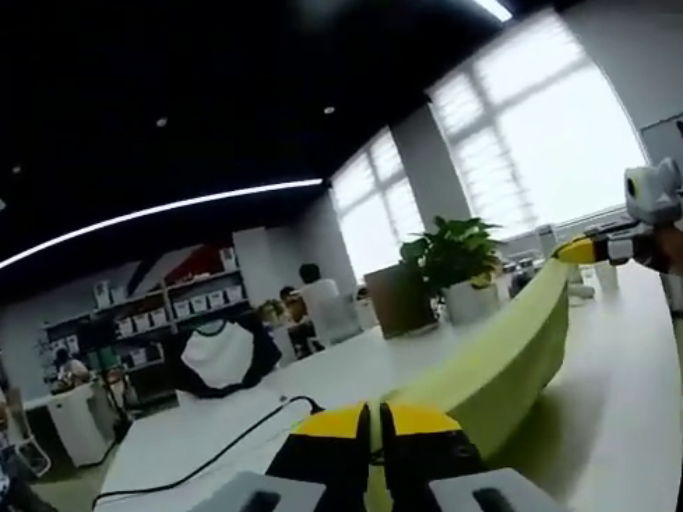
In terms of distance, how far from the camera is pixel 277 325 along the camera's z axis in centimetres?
309.4

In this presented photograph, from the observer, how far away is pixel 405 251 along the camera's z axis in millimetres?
1033

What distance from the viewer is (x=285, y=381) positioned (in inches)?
34.44

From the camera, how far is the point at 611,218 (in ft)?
4.816

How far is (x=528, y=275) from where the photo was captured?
897mm

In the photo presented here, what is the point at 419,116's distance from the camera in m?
2.846

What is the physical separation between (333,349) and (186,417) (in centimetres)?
65.1

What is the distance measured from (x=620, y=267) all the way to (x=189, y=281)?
211.03 inches

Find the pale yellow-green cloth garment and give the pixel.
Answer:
(502,360)

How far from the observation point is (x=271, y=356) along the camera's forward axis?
1.111 metres

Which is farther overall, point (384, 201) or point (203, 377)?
point (384, 201)

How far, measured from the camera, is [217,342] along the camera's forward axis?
3.562 ft

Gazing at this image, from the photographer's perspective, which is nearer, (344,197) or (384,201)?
(384,201)

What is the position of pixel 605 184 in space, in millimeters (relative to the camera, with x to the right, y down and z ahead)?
(1931, -582, 1479)

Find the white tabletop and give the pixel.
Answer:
(620, 402)

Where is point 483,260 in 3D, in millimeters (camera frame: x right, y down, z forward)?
(487, 10, 926)

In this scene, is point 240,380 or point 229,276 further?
point 229,276

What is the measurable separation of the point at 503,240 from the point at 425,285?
180.7cm

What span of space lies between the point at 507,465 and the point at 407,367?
45.4 centimetres
